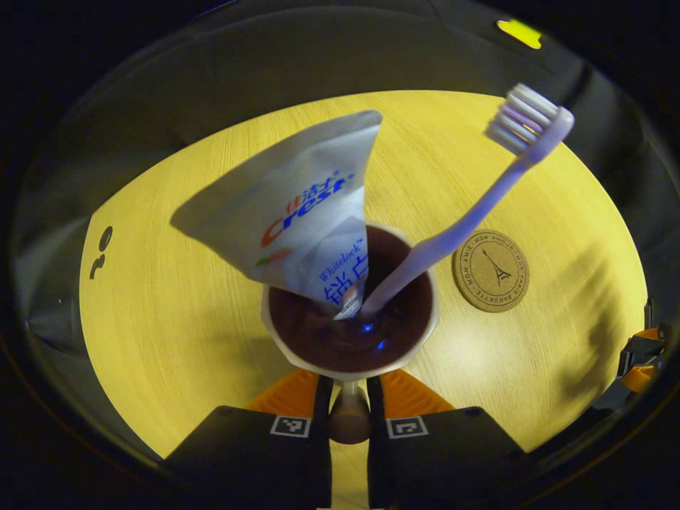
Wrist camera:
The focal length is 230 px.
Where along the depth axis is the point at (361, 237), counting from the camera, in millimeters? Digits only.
81
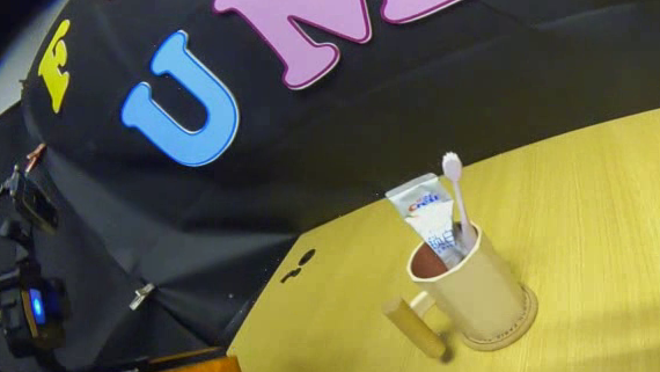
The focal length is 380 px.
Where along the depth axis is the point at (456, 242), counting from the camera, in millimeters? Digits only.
302
